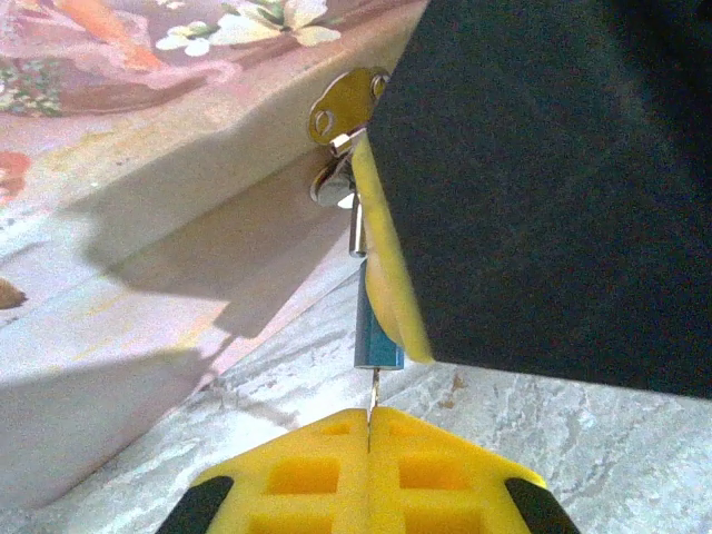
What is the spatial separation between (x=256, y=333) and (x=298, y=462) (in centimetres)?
6.4

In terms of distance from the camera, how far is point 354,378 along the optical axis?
0.14 meters

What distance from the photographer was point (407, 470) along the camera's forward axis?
72 mm

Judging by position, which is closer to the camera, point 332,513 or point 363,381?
point 332,513

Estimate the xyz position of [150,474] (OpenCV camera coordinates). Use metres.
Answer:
(-0.058, 0.060, 0.124)

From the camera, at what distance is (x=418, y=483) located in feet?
0.24

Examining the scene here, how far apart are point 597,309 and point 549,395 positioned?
113 millimetres

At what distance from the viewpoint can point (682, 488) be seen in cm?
12.0

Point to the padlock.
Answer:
(376,343)

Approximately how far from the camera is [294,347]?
0.14 metres

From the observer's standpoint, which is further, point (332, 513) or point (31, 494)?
point (31, 494)

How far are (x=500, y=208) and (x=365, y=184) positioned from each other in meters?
0.02

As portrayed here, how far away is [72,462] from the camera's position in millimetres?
112

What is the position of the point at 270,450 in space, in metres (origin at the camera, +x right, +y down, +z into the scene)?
(-0.014, 0.030, 0.072)

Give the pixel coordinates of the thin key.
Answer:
(374, 392)

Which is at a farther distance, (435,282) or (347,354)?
(347,354)

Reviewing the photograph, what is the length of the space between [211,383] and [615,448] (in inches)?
4.84

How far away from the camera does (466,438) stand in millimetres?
128

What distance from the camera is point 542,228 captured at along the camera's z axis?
3.8 centimetres
